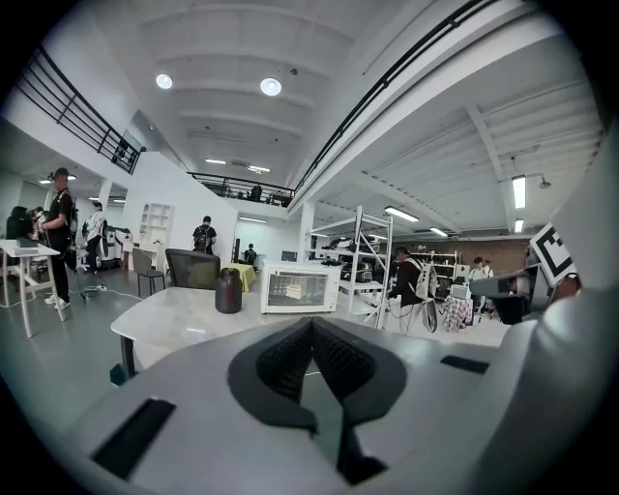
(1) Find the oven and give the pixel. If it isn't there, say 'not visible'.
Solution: <301, 289>
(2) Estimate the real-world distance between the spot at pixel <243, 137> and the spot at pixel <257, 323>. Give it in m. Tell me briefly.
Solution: Close to 7.05 meters.
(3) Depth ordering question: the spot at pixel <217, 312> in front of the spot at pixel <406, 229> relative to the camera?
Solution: Yep
